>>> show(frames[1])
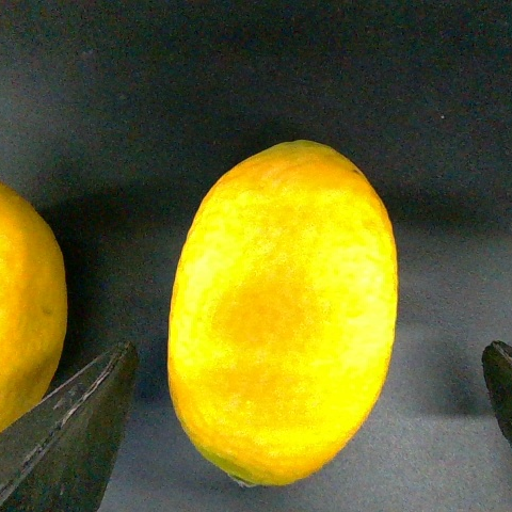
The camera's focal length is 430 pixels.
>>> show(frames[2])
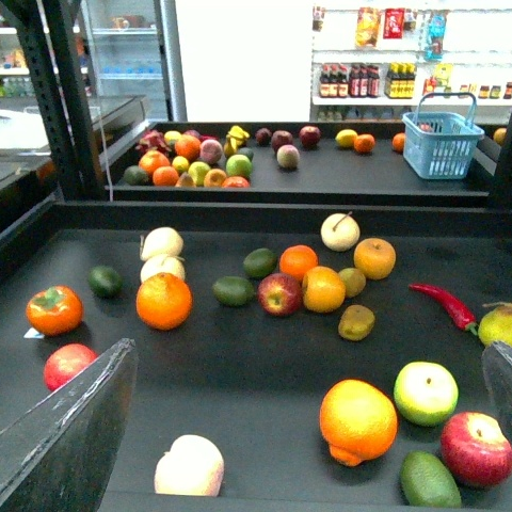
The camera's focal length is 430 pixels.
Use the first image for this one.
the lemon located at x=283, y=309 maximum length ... 73 millimeters
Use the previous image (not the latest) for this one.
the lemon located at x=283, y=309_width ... 47 millimeters
